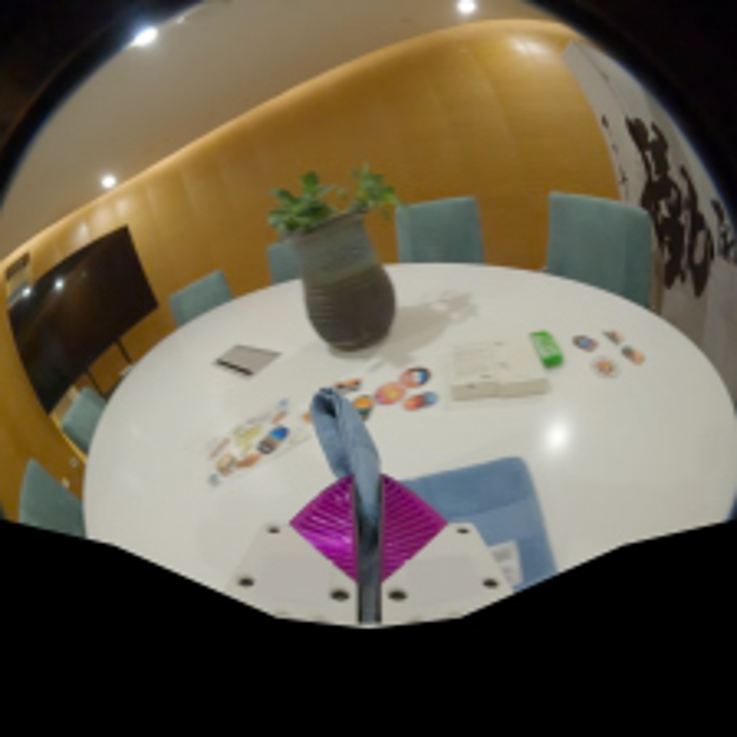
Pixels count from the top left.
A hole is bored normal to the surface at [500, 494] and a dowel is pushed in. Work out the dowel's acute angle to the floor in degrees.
88
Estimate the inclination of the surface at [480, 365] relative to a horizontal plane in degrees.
1
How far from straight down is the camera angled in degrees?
58
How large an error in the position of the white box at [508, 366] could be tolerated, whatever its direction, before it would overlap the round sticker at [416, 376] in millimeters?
49
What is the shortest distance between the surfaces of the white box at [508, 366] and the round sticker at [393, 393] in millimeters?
87
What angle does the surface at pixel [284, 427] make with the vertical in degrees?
89
